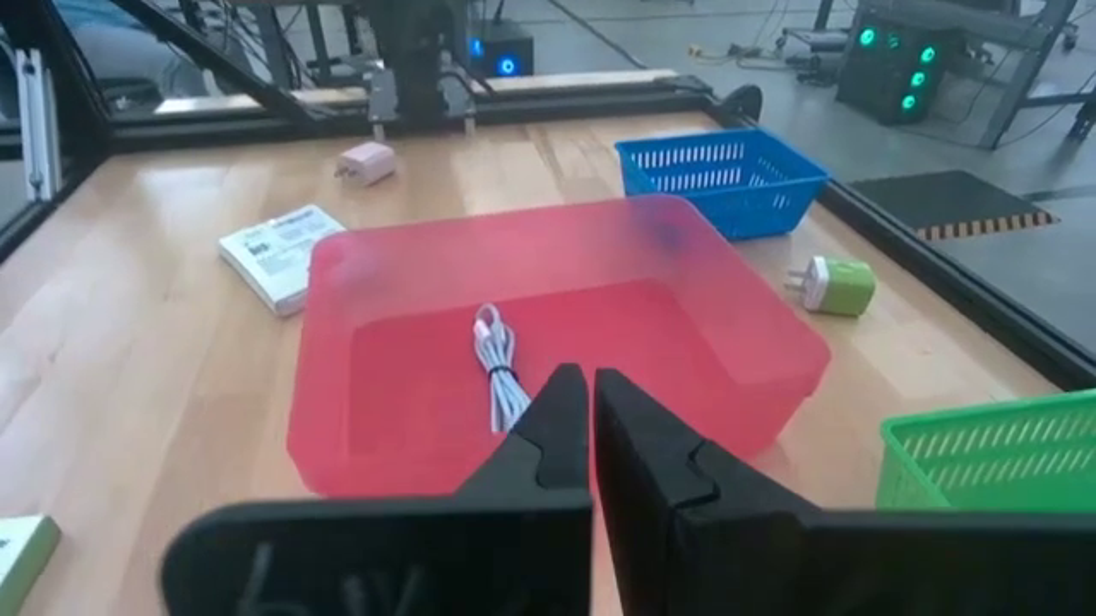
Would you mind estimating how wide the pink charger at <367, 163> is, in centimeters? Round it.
The breadth of the pink charger at <367, 163> is about 5 centimetres.
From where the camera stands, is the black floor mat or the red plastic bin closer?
Of the red plastic bin and the black floor mat, the one nearer the lens is the red plastic bin.
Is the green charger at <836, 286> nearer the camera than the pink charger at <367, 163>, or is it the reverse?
Measured from the camera, the closer of the green charger at <836, 286> and the pink charger at <367, 163> is the green charger.
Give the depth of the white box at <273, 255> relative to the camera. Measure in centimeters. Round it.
Looking through the camera, the white box at <273, 255> is about 43 centimetres away.
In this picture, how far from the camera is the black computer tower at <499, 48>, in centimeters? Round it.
The black computer tower at <499, 48> sits 259 centimetres from the camera.
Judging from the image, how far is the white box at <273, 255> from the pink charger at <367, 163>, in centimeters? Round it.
The pink charger at <367, 163> lies at a distance from the white box at <273, 255> of about 16 centimetres.
